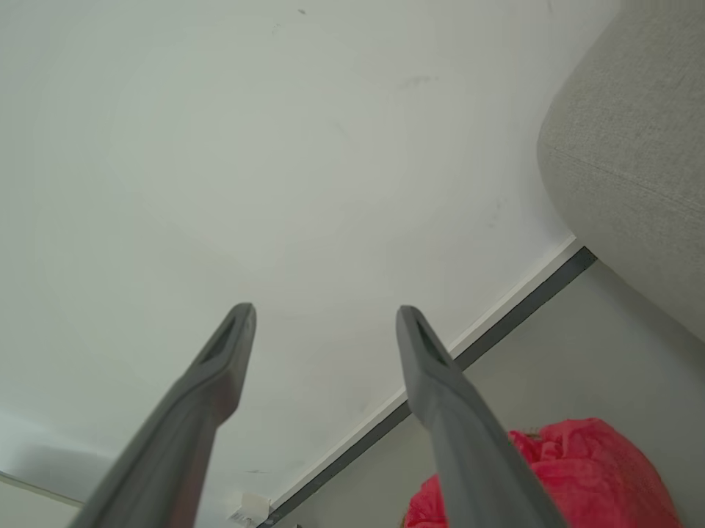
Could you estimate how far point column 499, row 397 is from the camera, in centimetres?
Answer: ~64.7 centimetres
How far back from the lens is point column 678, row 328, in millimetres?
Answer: ~484 millimetres
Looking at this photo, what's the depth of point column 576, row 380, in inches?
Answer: ~21.9 inches
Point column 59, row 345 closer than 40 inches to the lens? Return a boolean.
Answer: True
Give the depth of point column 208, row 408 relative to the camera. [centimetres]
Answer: ~7.3 centimetres
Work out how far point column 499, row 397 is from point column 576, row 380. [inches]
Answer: ~5.4 inches
